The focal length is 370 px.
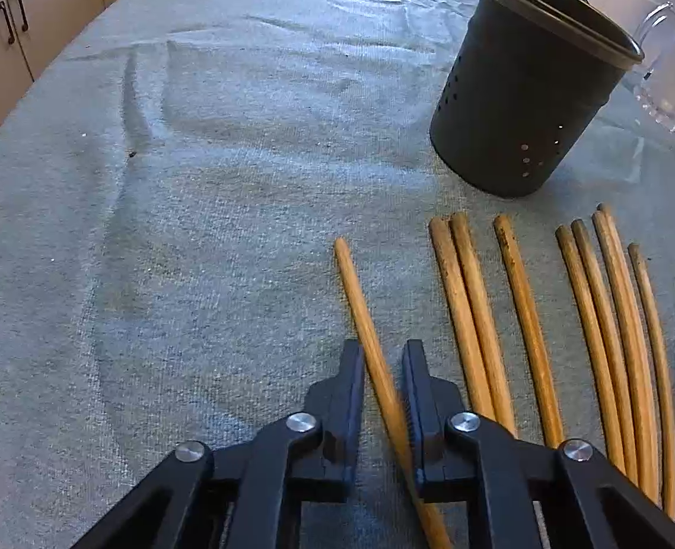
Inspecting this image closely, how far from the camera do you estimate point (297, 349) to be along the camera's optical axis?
12.9cm

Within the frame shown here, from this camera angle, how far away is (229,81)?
0.613 feet

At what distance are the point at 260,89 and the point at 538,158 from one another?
15.4 centimetres

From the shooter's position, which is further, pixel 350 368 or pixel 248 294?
pixel 248 294

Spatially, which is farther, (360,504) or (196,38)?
(196,38)

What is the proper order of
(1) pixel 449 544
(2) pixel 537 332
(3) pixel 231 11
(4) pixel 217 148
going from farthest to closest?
(3) pixel 231 11 > (4) pixel 217 148 > (2) pixel 537 332 > (1) pixel 449 544

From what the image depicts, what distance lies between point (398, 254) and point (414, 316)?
2.8 cm

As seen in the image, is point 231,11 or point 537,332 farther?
point 231,11

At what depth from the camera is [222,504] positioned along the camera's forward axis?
68 mm

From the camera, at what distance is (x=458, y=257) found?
153 mm

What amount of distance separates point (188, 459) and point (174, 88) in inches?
7.75

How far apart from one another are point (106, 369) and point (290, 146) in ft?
0.43

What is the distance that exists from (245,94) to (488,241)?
152 mm

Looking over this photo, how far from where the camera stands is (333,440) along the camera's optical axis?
7.8cm

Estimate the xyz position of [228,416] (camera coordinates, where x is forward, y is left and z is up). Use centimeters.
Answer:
(11.6, 3.9, -4.9)

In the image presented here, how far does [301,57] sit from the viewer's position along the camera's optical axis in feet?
0.67

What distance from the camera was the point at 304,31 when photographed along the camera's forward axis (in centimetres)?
22.1

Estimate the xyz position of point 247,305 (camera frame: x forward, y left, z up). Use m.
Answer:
(0.133, 0.034, -0.012)

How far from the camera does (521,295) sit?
14.4cm

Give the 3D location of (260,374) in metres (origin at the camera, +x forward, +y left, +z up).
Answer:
(0.124, 0.028, -0.035)

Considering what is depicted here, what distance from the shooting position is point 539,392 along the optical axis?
0.13 metres

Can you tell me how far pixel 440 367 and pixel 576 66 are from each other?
0.428 ft

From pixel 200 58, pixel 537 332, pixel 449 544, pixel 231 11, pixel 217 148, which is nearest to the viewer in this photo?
pixel 449 544
